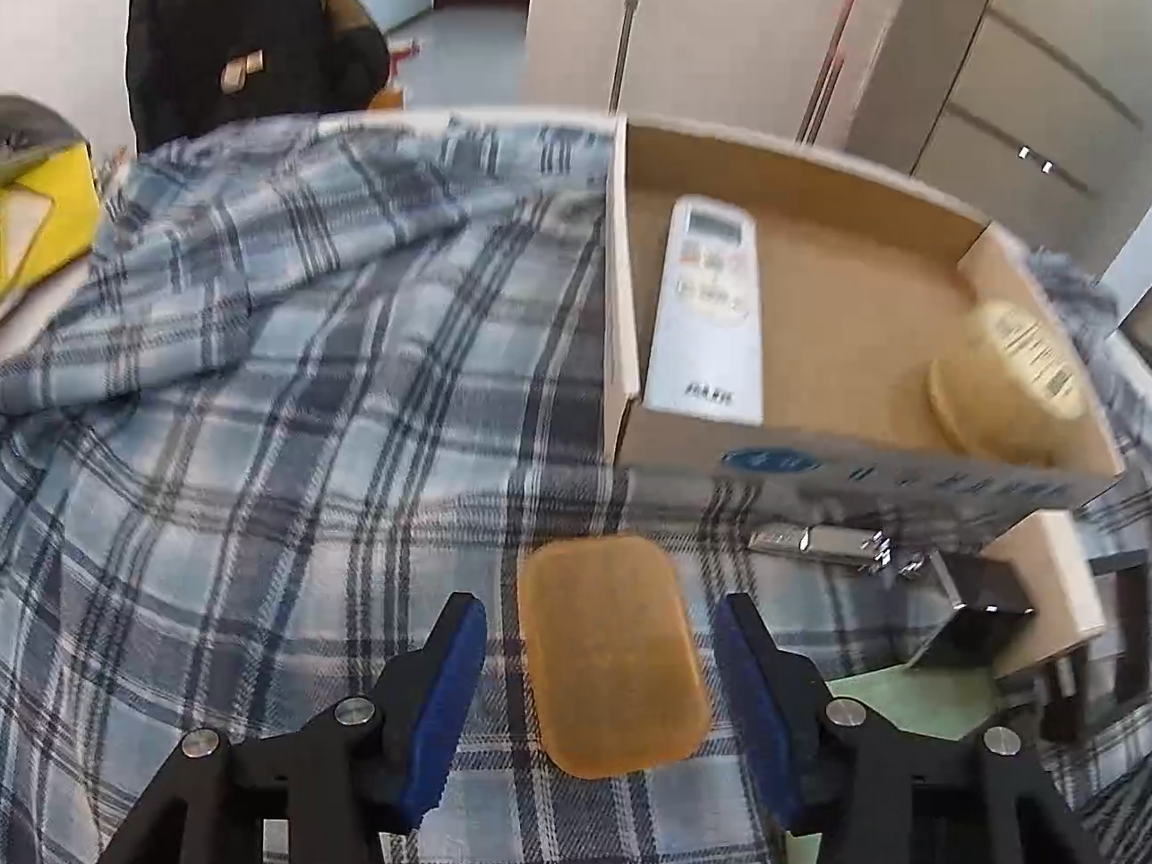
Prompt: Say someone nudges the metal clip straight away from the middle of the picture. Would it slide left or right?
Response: right

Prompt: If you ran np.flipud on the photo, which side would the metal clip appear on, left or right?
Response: right

